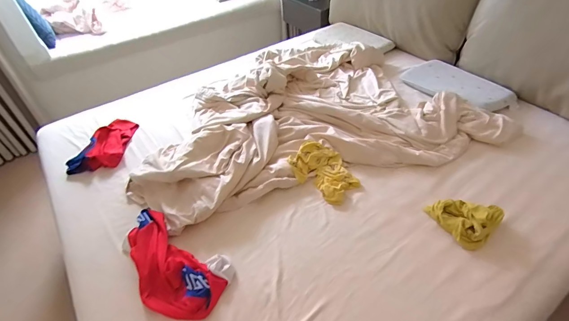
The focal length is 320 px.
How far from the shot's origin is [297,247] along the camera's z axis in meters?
1.000

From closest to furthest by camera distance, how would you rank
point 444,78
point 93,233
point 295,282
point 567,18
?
point 295,282 < point 93,233 < point 567,18 < point 444,78

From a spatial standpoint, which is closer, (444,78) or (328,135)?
(328,135)

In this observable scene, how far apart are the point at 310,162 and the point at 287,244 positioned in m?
0.347

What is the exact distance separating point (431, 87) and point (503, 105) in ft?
1.015

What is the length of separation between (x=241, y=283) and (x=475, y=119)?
110.9 centimetres

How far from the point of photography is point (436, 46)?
1771mm

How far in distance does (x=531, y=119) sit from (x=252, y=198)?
1.224 meters

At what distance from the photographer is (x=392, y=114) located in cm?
137.9

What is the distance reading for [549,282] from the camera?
0.892 m

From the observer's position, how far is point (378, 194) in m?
1.138

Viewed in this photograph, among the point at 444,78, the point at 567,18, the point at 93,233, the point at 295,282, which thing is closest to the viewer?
the point at 295,282

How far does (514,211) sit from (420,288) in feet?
1.532

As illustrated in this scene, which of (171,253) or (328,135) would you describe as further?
(328,135)

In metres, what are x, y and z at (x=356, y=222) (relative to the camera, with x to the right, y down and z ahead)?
(0.236, 0.203, 1.064)

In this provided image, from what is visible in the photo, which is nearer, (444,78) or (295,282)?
(295,282)

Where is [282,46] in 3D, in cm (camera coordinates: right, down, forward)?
(-1.6, -72.1, 204.0)

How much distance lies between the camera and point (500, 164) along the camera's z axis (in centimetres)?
121.5

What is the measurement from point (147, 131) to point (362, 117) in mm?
962

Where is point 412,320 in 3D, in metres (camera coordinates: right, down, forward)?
(0.331, 0.412, 0.835)

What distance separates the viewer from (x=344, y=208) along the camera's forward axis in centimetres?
110.5

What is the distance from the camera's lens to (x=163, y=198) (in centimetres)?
116.2

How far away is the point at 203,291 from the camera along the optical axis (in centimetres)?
87.5
